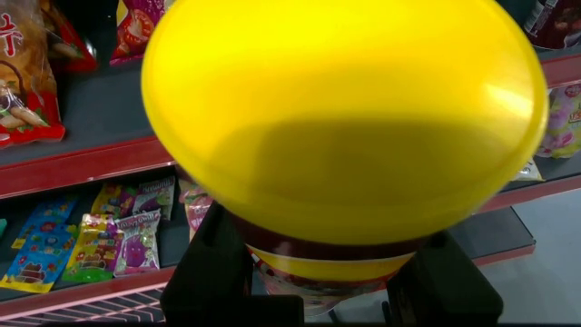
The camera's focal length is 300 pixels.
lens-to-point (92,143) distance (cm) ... 34.3
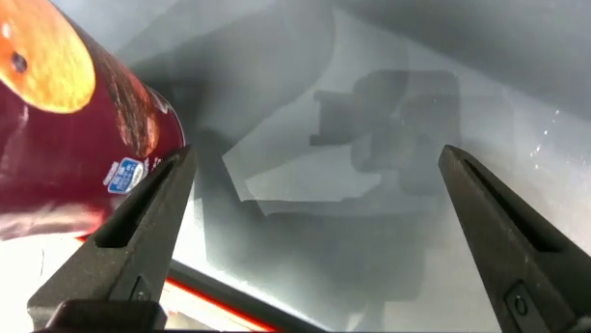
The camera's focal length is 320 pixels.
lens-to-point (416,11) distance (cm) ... 15.6
